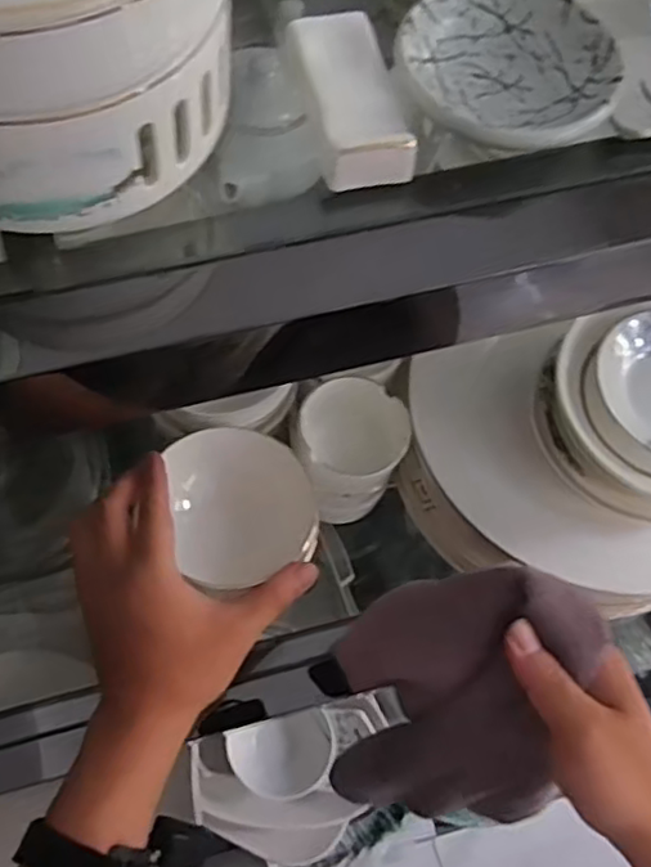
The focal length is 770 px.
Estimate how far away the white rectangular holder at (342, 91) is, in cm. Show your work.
Endpoints: (325, 15), (379, 187)
Physical size ~ 7.0 cm
Size in pixels = sqrt((379 - 325)**2 + (187 - 15)**2) = 180 px
Depth = focal length * physical size / size in pixels = 770 * 7.0 / 180 = 29.9 cm
